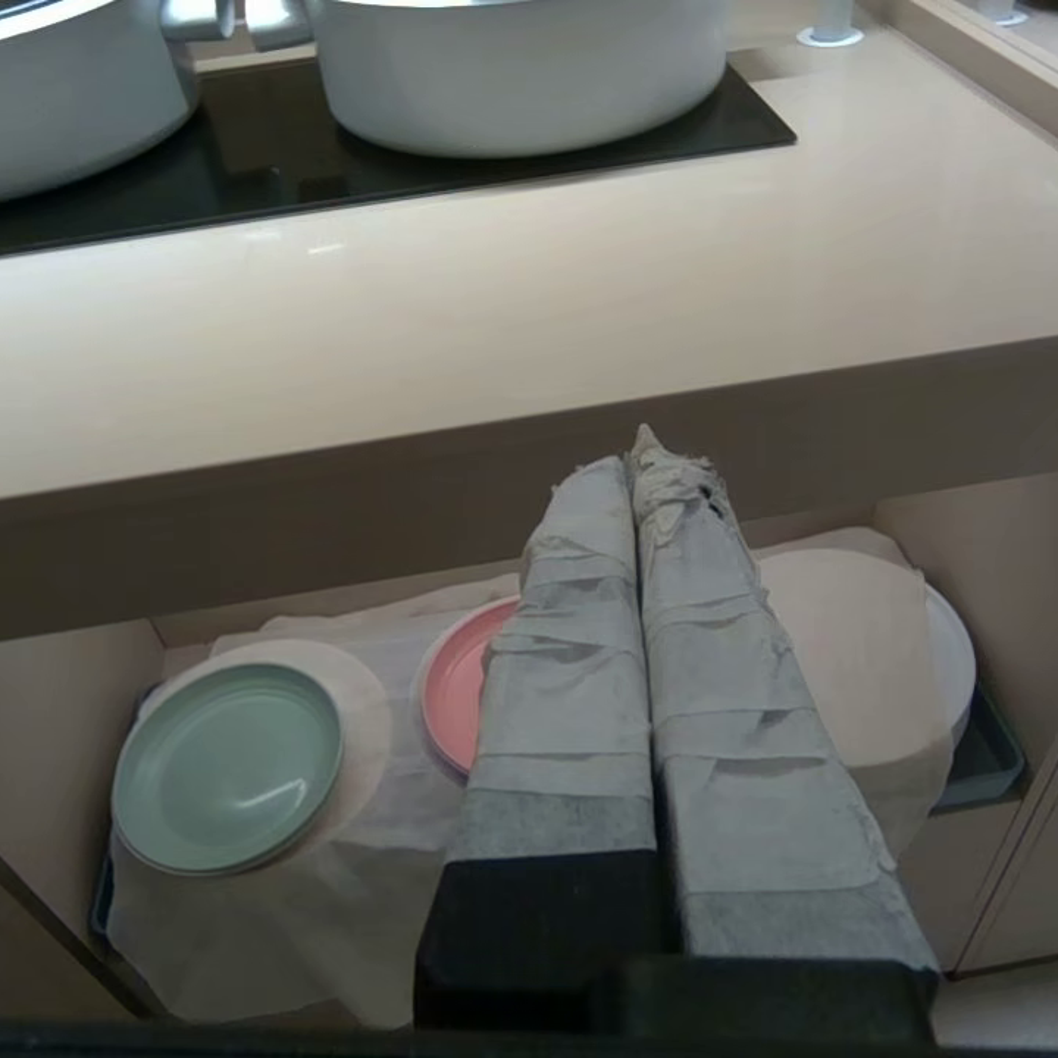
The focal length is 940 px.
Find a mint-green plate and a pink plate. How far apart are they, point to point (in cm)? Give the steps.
Mint-green plate: at (232, 747), depth ≈ 80.4 cm
Pink plate: at (454, 659), depth ≈ 84.7 cm
Offset across the image ≈ 20.0 cm
Depth offset = 84.7 - 80.4 = 4.3 cm
Straight-line distance = √(offset across the image² + depth offset²) = √(20.0² + 4.3²) = 20.5 cm
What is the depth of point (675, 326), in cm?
48.4
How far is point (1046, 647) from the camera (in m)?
0.735
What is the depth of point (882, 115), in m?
0.673
